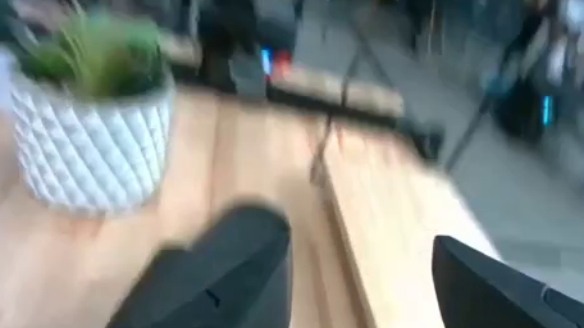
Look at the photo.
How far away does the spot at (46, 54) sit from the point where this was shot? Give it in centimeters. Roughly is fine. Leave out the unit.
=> 36
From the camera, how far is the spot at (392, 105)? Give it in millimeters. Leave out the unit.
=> 880
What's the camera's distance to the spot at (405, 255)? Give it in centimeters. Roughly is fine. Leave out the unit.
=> 43
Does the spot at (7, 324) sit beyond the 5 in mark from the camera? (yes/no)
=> Yes
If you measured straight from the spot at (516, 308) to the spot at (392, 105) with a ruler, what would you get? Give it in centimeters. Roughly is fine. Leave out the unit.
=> 85
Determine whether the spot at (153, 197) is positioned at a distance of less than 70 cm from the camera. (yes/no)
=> Yes
